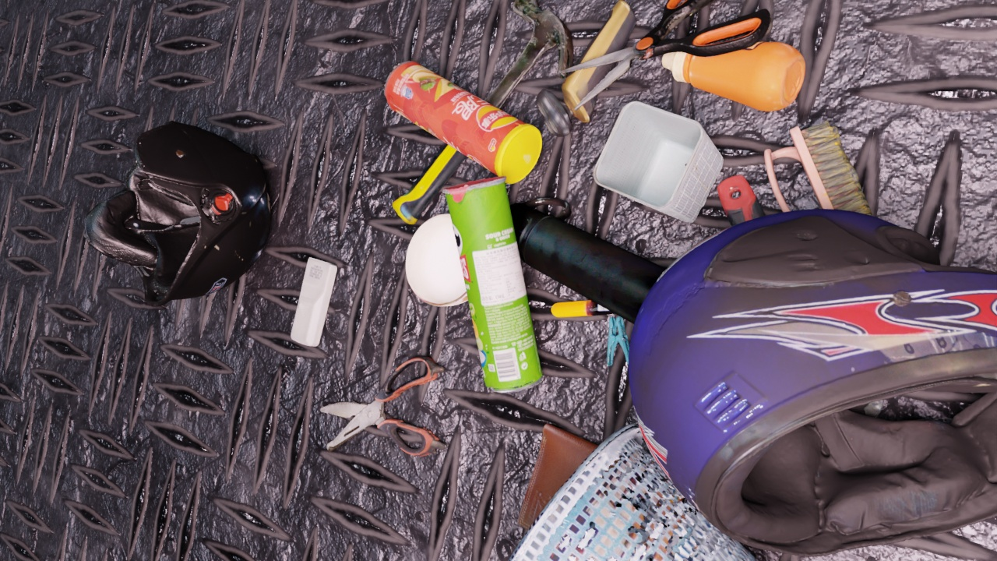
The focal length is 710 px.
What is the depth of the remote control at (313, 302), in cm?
103.8
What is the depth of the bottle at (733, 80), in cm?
74.5
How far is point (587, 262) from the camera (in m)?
0.755
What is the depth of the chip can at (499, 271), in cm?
80.4
